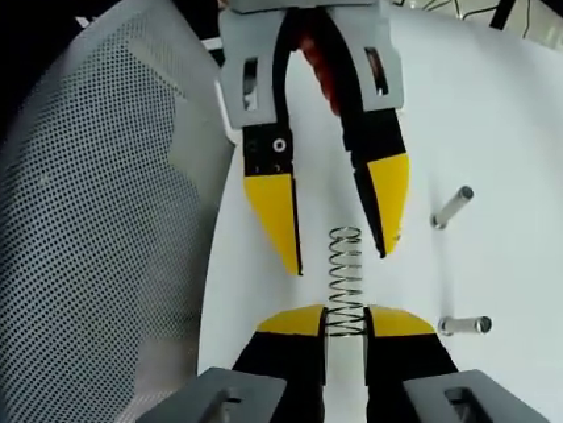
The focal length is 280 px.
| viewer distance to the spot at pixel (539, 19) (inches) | 66 |
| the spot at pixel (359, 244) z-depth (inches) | 9 |
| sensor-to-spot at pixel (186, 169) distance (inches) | 10 |
